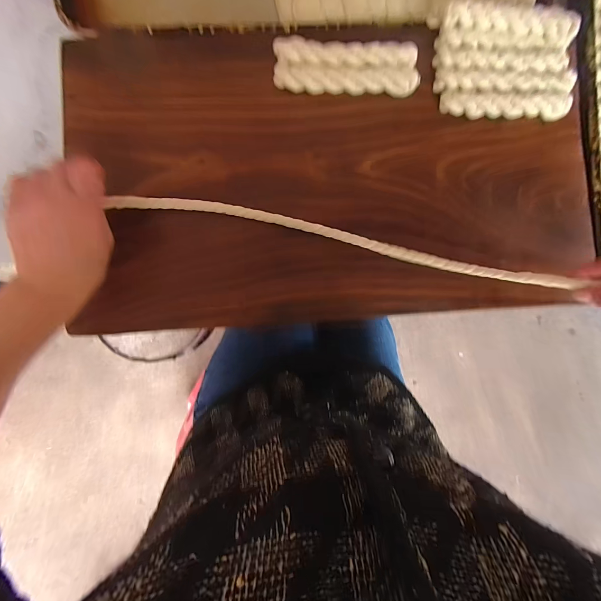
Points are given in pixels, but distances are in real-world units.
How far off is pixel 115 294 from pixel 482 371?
4.478 feet

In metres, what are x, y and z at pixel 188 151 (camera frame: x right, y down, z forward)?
(-0.126, -0.167, 0.328)

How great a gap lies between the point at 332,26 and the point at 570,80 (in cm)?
28.6

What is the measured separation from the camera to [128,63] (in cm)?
32.1

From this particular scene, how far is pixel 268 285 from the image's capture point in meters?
0.34

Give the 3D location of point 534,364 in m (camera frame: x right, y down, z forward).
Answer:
(0.980, 0.264, 1.334)

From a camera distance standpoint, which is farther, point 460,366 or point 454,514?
point 460,366

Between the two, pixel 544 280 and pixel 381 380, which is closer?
pixel 544 280

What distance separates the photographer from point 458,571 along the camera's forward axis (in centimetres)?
14.1

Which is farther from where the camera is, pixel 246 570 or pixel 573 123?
pixel 573 123

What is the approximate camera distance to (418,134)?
0.36 meters

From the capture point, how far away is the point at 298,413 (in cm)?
41.5

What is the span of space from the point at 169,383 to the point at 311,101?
1.05 meters

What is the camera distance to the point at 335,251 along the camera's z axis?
1.124 feet

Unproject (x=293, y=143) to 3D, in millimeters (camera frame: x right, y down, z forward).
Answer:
(-9, -181, 340)

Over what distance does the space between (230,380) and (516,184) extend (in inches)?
18.29

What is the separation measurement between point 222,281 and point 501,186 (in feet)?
1.16

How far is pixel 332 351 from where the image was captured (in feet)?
1.37

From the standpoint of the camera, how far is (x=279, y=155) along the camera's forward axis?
1.110 feet

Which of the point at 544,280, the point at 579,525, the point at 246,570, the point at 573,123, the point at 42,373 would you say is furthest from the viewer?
the point at 579,525

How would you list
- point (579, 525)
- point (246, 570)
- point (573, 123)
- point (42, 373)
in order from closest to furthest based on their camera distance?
point (246, 570) < point (573, 123) < point (42, 373) < point (579, 525)

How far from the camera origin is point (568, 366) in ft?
4.28

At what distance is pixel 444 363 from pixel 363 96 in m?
1.13
